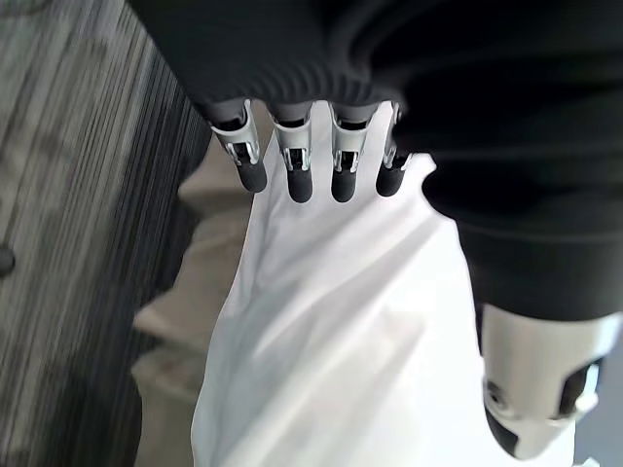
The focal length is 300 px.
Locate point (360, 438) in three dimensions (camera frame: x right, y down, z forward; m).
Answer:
(0.035, 0.157, 0.256)

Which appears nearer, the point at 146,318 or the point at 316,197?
the point at 316,197

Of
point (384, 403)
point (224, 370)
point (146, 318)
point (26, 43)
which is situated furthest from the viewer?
point (26, 43)

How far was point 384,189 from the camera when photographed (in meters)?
0.17

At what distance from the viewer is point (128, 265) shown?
0.67m

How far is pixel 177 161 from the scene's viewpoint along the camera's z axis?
0.71 metres

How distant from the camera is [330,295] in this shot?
0.27m

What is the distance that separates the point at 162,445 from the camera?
1.459 feet

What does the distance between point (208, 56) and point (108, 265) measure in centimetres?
71.7

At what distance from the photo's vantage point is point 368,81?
0.07 m

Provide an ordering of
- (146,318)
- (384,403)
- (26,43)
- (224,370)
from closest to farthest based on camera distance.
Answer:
(384,403)
(224,370)
(146,318)
(26,43)

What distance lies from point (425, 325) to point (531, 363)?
226 millimetres

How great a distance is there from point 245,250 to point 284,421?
0.17 metres

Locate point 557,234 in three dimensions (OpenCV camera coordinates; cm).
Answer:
(4.0, -0.3, 5.1)

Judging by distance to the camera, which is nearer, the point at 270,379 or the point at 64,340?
the point at 270,379

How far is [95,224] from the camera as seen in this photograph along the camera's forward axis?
622 mm

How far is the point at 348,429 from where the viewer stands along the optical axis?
0.26 m

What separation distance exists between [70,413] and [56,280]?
0.924ft

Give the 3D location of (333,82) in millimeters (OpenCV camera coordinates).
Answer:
(3, -37, 68)

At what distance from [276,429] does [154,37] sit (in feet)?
0.89

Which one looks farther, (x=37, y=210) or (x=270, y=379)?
(x=37, y=210)

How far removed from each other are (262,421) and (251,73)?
0.870 ft

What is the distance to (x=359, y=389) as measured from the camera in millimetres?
261
